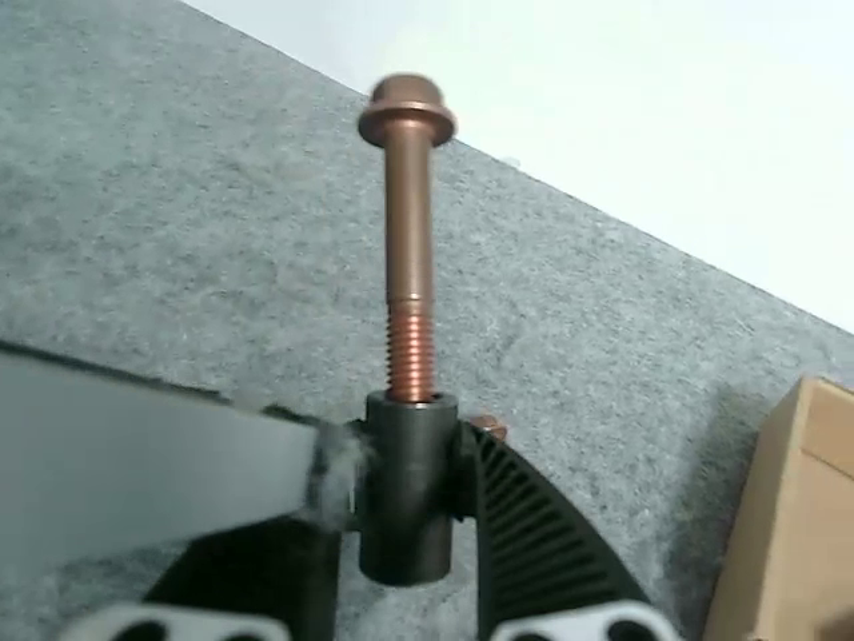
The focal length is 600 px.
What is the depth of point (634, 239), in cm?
42.8
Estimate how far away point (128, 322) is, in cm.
25.5
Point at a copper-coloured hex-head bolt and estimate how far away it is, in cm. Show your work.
Position in the image: (404, 120)
Endpoints: (406, 75), (406, 402)
Apparent size = 402 - 75 = 327 px
True size ≈ 6.1 cm
Distance from the camera = focal length * true size / apparent size = 600 * 6.1 / 327 = 11.2 cm
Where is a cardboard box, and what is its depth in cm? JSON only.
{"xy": [798, 568], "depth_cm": 24.8}
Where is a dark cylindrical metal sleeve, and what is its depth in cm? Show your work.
Position in the image: (402, 508)
Endpoints: (401, 585), (410, 404)
Apparent size = sqrt((410 - 401)^2 + (585 - 404)^2) = 181 px
True size ≈ 3.2 cm
Distance from the camera = focal length * true size / apparent size = 600 * 3.2 / 181 = 10.6 cm
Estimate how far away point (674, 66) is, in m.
0.382
